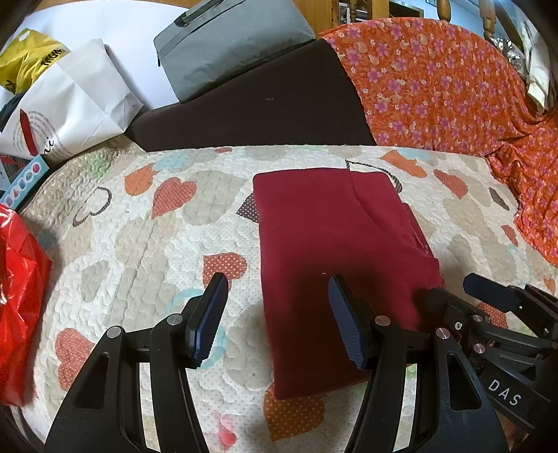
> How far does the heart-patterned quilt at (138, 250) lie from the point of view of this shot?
27.0 centimeters.
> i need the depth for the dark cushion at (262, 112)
44.0 centimeters.
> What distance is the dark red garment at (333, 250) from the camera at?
19.5 centimeters.
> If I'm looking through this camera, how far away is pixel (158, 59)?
39.7 centimeters.
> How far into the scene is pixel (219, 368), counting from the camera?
17.2 centimeters.
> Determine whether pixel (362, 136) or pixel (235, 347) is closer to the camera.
Pixel (235, 347).
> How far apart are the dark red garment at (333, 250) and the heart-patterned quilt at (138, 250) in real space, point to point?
26.5 centimeters.
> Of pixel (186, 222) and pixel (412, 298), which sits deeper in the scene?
Pixel (186, 222).
